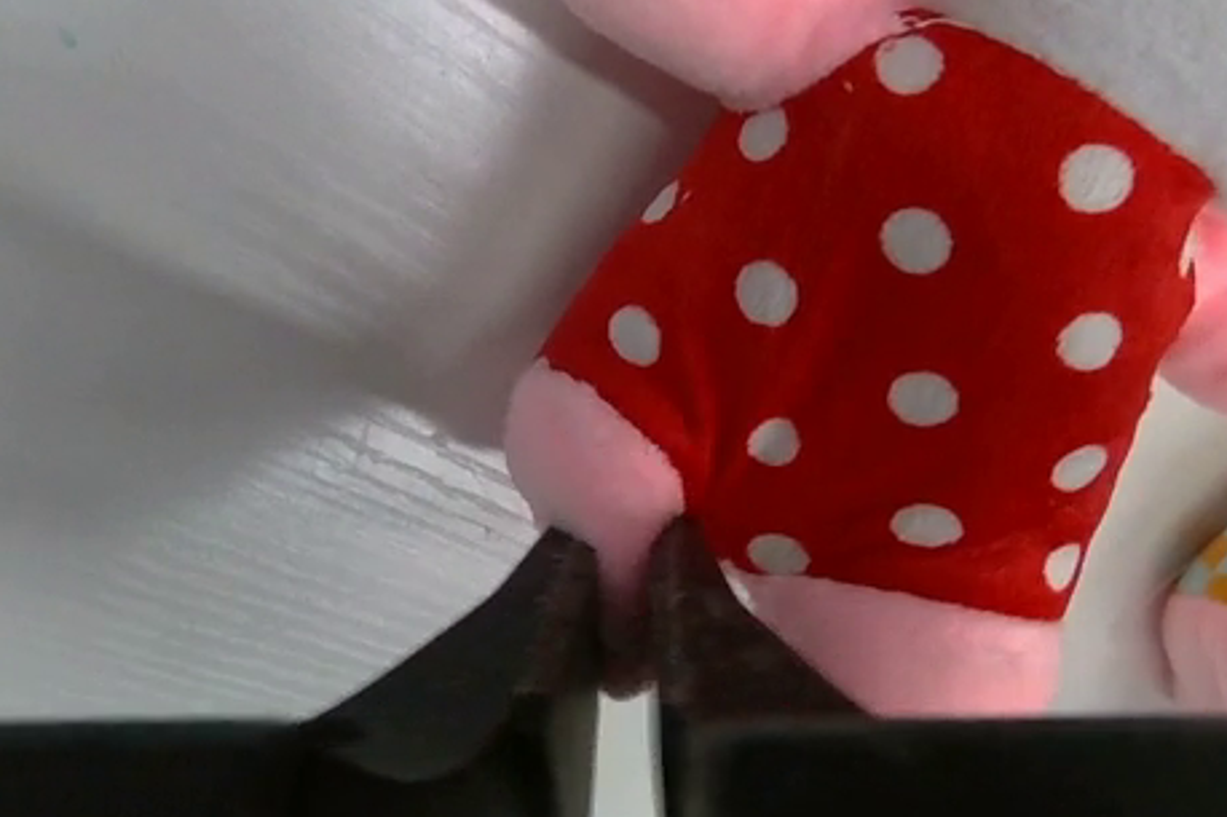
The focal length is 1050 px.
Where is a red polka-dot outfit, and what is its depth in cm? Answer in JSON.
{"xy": [896, 309], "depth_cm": 12.9}
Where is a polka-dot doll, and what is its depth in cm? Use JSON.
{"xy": [1110, 12], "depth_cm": 11.3}
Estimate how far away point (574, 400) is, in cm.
14.0
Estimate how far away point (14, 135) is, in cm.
12.4
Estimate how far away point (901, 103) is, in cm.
12.4
